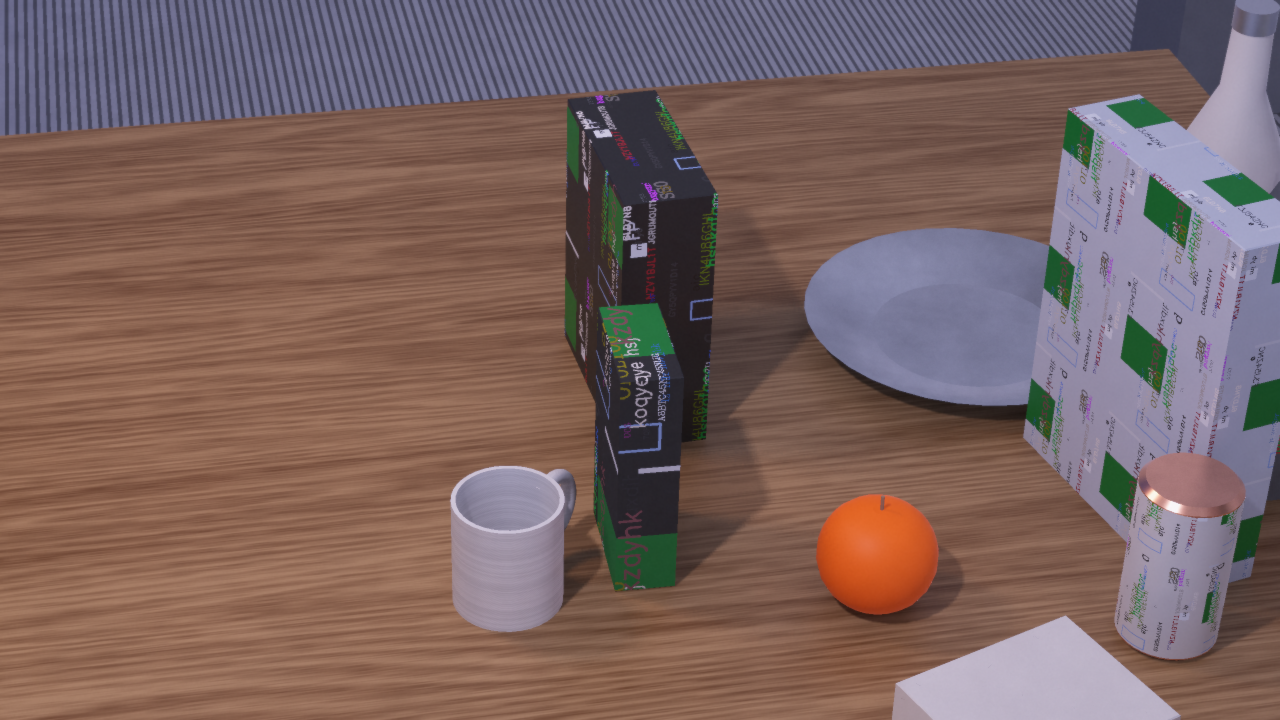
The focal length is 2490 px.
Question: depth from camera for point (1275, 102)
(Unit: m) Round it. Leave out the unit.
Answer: 3.6

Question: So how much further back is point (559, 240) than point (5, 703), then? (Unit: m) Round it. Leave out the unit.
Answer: 0.5

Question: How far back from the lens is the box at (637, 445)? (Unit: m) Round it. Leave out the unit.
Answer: 1.6

